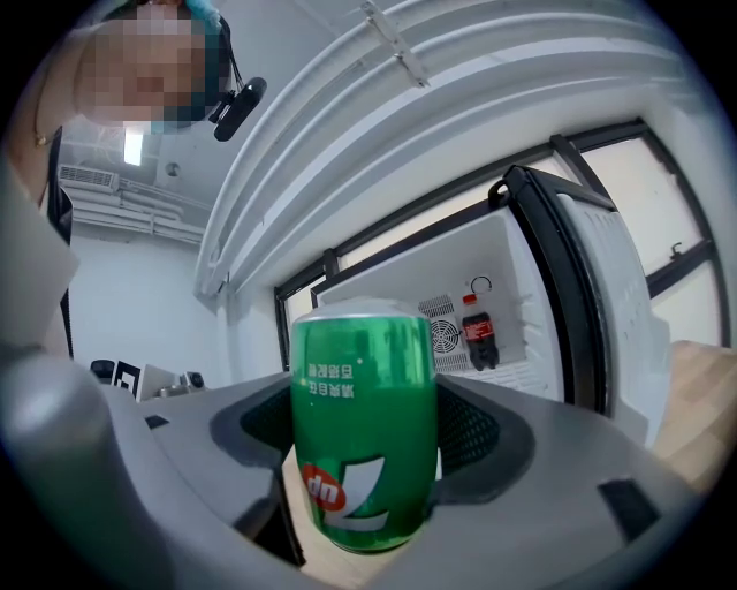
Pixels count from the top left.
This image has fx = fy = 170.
Q1. Could you estimate how far the point at (446, 333) is from the camera? Answer in centimetres.
A1. The point at (446, 333) sits about 38.8 cm away.

Q2. camera to the can at (366, 433) distance pls
Answer in centimetres.
A2. About 5.0 cm.

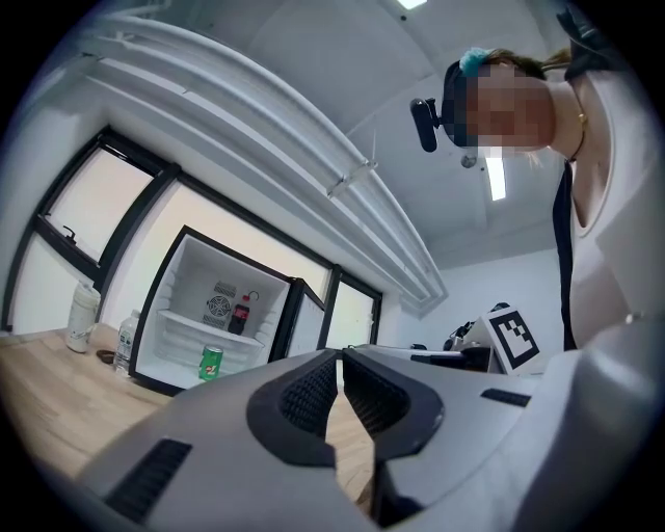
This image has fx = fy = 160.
Q3. Could you estimate how far the dark bottle at (240, 313) is from the camera? Answer in centimetres.
A3. The dark bottle at (240, 313) sits about 54.1 cm away.

Q4. camera to the point at (476, 231) distance pls
Answer in centimetres.
A4. About 227.2 cm.

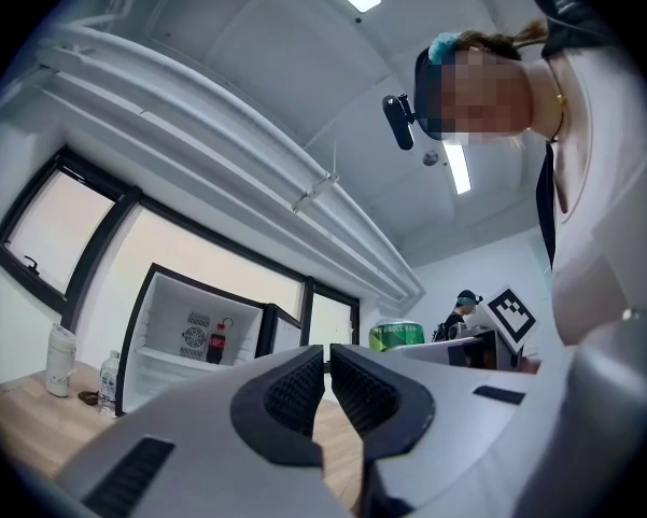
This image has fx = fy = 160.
Q5. Could you estimate how far the can at (395, 334) is from the camera? Answer in centimetres.
A5. The can at (395, 334) sits about 16.1 cm away.

Q6. camera to the dark bottle at (216, 341) distance pls
Answer in centimetres.
A6. About 51.3 cm.

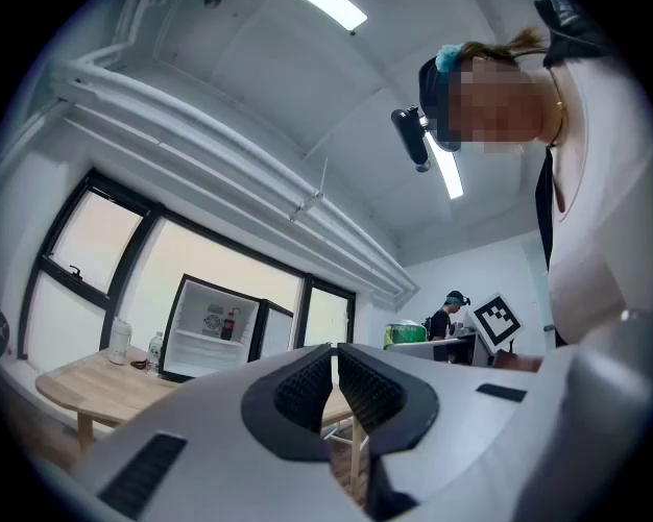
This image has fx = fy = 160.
Q7. Could you estimate how far the fridge at (218, 332) is from the camera? Answer in centimetres.
A7. The fridge at (218, 332) sits about 73.9 cm away.

Q8. camera to the point at (392, 362) distance pls
Answer in centimetres.
A8. About 7.2 cm.

